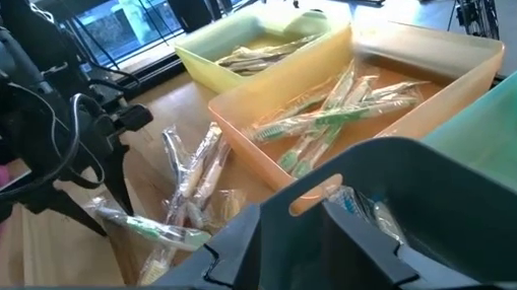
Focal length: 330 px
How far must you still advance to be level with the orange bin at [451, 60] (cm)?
The gripper's remaining advance to be level with the orange bin at [451, 60] is 28.5 centimetres.
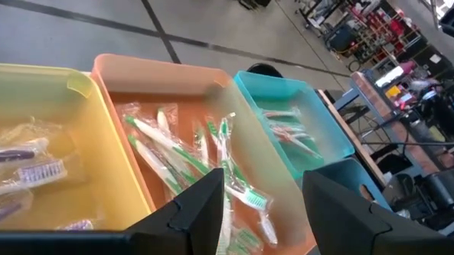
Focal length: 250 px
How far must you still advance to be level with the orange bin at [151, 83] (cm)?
The gripper's remaining advance to be level with the orange bin at [151, 83] is 20.3 centimetres.
